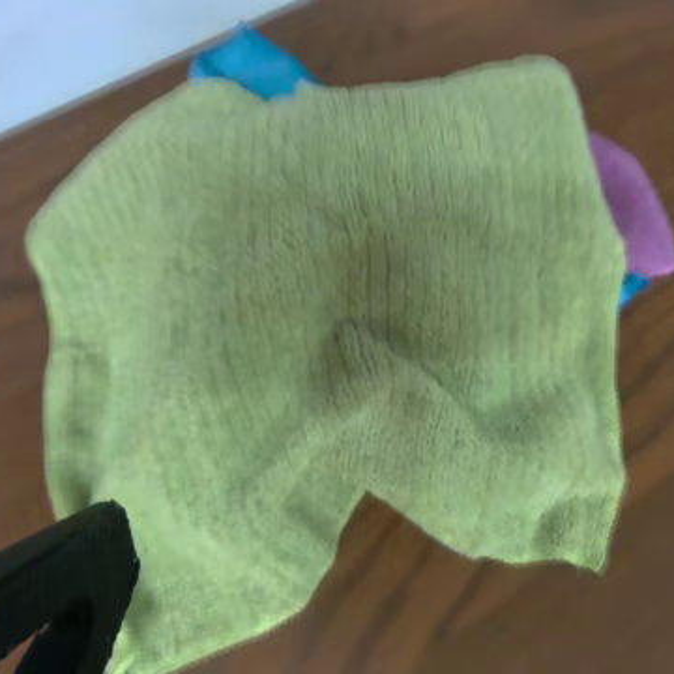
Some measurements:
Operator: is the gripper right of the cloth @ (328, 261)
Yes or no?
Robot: Yes.
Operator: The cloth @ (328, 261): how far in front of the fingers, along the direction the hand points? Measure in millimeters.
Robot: 159 mm.
